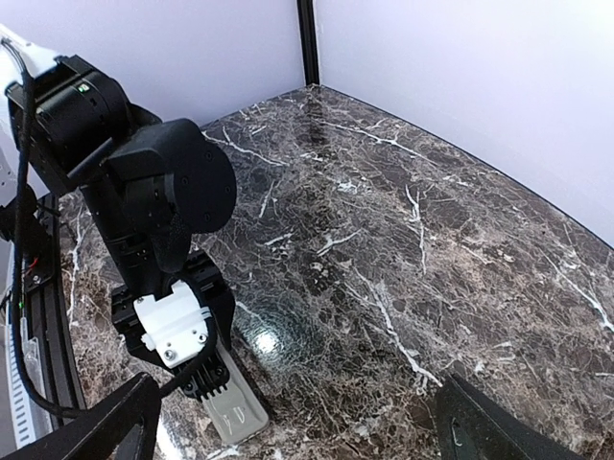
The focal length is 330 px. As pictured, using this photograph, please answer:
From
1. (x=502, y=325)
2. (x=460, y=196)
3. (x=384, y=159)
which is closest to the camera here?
(x=502, y=325)

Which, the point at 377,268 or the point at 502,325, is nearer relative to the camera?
the point at 502,325

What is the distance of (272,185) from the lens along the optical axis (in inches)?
20.63

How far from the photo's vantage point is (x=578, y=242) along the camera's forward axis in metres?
0.373

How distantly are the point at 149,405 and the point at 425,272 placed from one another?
0.354 m

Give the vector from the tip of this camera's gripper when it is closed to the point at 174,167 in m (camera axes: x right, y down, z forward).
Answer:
(-0.066, -0.086, 0.071)

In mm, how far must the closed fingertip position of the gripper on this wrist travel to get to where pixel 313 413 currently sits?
221

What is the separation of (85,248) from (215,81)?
0.486 meters

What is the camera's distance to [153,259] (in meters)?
0.231

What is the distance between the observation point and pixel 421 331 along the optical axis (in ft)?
1.069

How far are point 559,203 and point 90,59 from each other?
3.031 feet

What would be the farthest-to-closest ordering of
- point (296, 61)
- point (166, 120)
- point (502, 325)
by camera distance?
point (296, 61) > point (166, 120) > point (502, 325)

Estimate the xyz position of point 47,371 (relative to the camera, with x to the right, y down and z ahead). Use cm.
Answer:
(-32.5, 18.2, 31.4)

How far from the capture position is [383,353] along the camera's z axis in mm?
315

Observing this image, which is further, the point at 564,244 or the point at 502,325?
the point at 564,244

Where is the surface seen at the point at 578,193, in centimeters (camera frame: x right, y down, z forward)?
(45.8, -6.2, 40.1)

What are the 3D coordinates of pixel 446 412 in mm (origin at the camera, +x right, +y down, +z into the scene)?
(47, 58, 87)

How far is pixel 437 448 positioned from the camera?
238mm

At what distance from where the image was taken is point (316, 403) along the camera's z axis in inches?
11.21

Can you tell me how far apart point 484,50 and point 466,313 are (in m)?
0.429

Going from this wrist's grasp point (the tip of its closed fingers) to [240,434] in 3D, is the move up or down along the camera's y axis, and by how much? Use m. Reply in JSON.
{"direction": "down", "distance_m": 0.133}

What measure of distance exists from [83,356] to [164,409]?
141 millimetres

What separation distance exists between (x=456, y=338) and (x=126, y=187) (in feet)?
1.107

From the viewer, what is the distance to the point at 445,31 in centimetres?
47.6

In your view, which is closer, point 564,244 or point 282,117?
point 564,244

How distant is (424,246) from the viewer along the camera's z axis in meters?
0.406

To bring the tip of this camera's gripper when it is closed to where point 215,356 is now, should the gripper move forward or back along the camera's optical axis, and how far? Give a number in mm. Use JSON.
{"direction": "forward", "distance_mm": 108}
